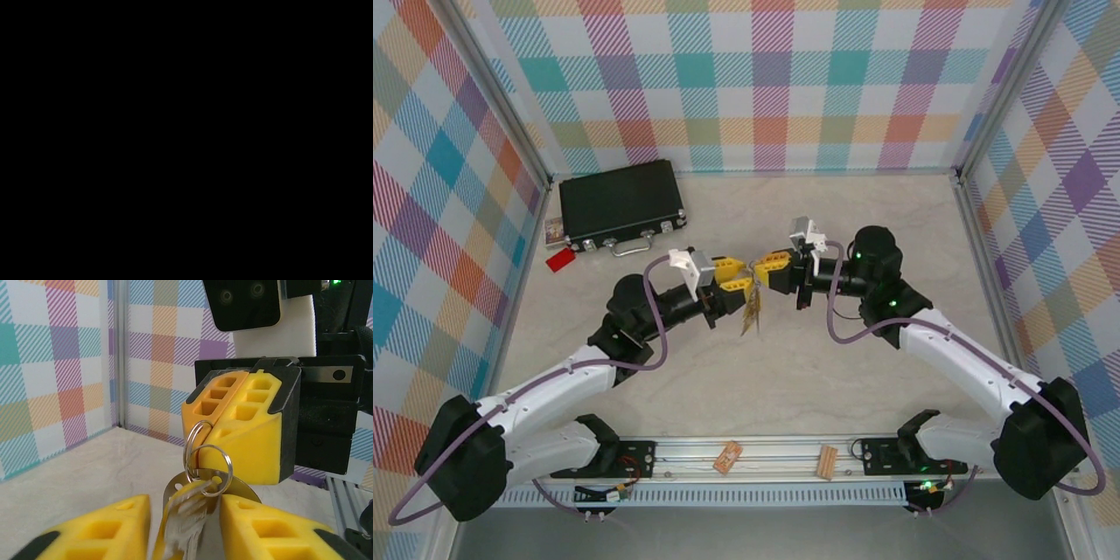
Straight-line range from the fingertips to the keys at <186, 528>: 0.008 meters.
